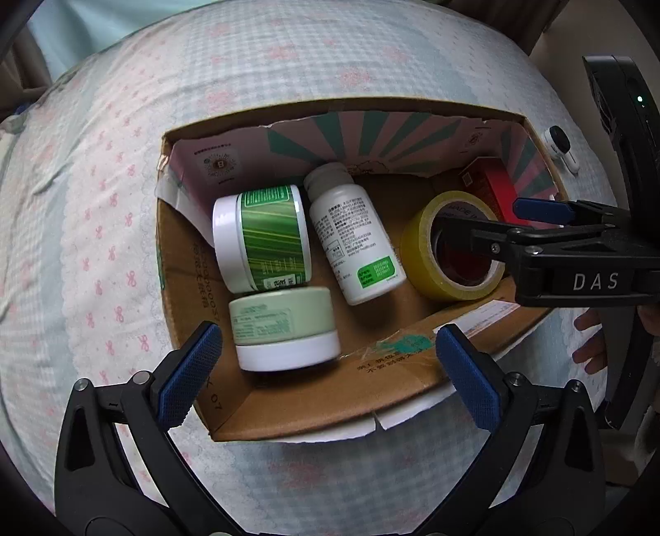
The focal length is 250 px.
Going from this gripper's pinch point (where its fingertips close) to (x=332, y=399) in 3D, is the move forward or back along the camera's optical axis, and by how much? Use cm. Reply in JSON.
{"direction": "back", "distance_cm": 2.1}

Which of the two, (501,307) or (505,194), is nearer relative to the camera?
(501,307)

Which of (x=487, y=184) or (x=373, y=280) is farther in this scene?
(x=487, y=184)

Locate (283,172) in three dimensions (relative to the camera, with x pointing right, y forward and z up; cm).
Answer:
(-3.4, 17.4, 5.9)

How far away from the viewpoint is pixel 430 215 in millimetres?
181

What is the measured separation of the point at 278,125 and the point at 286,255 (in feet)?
0.25

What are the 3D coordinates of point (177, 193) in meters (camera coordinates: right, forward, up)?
(-0.083, 0.117, 0.033)

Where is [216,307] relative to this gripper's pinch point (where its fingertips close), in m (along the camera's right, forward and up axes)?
(-0.066, 0.004, 0.004)

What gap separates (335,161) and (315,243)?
6.5cm

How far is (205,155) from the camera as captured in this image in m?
0.13

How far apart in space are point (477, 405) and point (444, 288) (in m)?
0.11

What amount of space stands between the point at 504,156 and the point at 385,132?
0.15 m

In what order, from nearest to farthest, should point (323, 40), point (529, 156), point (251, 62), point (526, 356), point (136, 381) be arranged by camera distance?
point (136, 381) < point (529, 156) < point (526, 356) < point (251, 62) < point (323, 40)

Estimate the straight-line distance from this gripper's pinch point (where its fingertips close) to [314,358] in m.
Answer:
0.02

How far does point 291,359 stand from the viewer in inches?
4.73

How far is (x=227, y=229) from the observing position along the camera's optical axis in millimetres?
128

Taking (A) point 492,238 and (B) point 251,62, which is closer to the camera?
(A) point 492,238

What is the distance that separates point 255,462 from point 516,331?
218 mm

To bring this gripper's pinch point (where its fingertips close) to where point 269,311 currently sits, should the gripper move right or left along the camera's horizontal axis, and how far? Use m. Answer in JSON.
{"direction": "left", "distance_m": 0.030}

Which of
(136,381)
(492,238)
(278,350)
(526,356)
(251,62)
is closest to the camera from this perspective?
(136,381)

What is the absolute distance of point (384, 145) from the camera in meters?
0.17

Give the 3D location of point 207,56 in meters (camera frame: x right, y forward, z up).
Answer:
(-0.168, 0.237, 0.271)

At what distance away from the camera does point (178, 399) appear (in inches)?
2.65

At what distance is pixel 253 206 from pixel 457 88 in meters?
0.34

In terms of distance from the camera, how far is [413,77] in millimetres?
265

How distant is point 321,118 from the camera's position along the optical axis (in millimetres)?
136

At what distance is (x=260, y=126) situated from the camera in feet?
0.42
